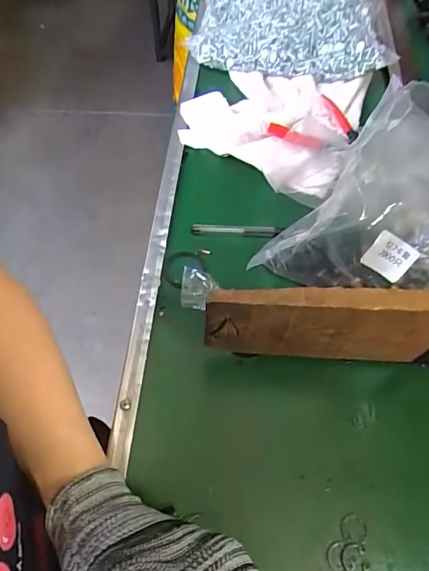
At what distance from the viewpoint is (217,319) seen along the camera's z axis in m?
0.293

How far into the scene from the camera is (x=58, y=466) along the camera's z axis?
240 mm

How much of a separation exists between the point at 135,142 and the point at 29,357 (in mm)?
1404

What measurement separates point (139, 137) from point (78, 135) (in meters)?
0.212

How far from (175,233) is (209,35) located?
0.831 feet

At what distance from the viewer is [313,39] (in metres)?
0.467

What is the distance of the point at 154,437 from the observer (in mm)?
618

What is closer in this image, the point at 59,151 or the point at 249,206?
the point at 249,206

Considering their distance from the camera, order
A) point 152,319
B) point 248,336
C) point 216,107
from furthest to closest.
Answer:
point 216,107 → point 152,319 → point 248,336

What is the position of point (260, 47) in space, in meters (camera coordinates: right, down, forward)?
(0.051, -0.264, 0.480)

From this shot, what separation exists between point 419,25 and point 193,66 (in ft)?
0.910

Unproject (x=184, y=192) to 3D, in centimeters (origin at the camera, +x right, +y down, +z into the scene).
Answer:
(-3.2, -9.7, 44.6)

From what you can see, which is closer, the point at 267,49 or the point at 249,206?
the point at 249,206

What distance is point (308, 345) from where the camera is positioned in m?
0.324

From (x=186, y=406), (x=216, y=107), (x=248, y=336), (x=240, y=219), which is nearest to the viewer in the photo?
(x=248, y=336)

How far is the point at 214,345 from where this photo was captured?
0.335 metres

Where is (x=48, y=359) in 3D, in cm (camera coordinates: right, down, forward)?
(-11.2, 5.0, 28.6)

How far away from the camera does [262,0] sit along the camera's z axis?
0.500m

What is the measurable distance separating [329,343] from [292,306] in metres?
0.064

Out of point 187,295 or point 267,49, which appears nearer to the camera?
point 187,295

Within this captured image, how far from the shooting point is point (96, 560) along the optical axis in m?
0.182

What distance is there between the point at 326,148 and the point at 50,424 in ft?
1.063

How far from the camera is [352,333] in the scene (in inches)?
11.69
